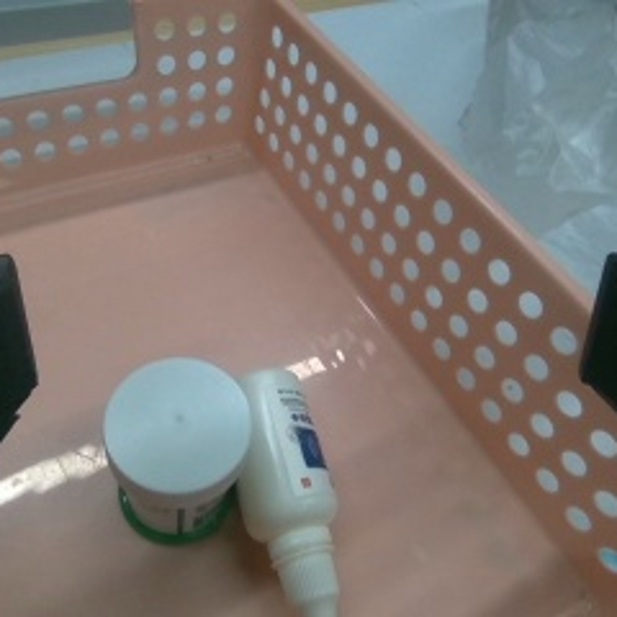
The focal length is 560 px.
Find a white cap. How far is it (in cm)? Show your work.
Position in the image: (302, 548)
Endpoints: (281, 577), (335, 569)
Size in pixels = sqrt((335 - 281)^2 + (577 - 569)^2) = 55 px
True size ≈ 1.6 cm
Distance from the camera = focal length * true size / size in pixels = 560 * 1.6 / 55 = 16.3 cm
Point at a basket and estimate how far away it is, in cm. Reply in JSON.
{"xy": [237, 219], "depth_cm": 27.4}
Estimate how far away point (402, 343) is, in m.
0.241
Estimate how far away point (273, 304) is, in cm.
24.8
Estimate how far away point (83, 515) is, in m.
0.185
